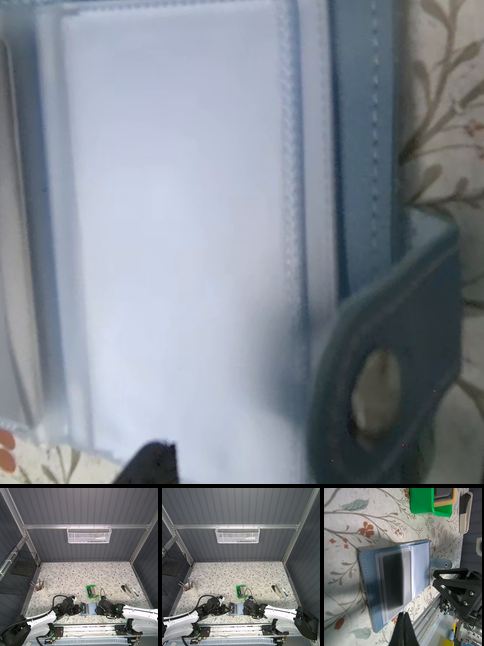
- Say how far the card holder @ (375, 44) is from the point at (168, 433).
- My estimate is 87 millimetres.
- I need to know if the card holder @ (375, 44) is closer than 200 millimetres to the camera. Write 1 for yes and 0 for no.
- 1
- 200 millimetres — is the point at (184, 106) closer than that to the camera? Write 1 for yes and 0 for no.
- 1
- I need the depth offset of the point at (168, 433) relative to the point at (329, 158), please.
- It's 35 millimetres farther away.
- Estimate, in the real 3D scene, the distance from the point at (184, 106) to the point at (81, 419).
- Somewhere around 74 millimetres.
